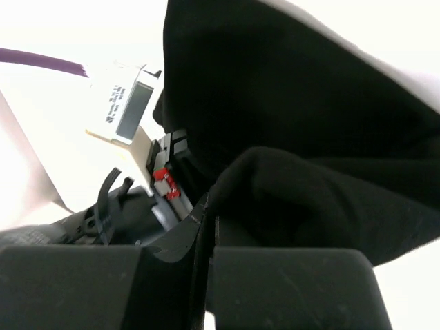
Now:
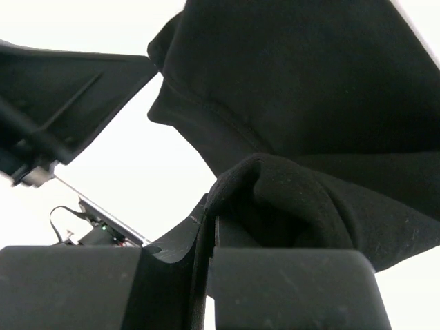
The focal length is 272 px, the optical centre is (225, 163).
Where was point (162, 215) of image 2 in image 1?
hidden
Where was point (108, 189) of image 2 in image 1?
hidden
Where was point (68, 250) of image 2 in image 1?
on the gripper
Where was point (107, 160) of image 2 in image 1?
hidden
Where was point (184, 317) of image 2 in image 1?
on the gripper
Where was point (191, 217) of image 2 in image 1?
on the gripper
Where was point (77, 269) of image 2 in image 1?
on the gripper
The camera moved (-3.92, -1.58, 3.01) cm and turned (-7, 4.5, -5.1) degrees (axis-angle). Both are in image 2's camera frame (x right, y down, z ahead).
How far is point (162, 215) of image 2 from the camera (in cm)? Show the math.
Match in image 1: hidden, so can't triangulate
Estimated depth: about 40.6 cm
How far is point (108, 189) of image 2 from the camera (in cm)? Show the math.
Match in image 1: hidden, so can't triangulate
Estimated depth: about 47.5 cm
